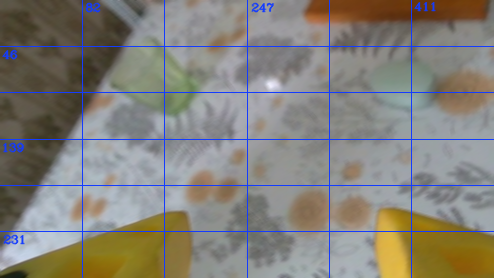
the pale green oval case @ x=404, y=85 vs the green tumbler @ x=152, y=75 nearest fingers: pale green oval case
